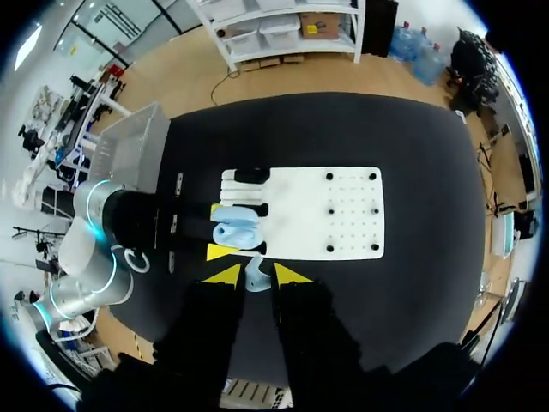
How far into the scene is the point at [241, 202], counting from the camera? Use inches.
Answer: about 12.8 in
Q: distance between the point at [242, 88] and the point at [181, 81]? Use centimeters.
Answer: about 88.4 cm
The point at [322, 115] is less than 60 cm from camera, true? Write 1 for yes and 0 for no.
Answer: 1
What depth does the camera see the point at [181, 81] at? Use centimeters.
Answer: about 157.5 cm
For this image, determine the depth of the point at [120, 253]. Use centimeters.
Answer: about 39.5 cm
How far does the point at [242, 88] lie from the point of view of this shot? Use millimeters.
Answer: about 1322 mm
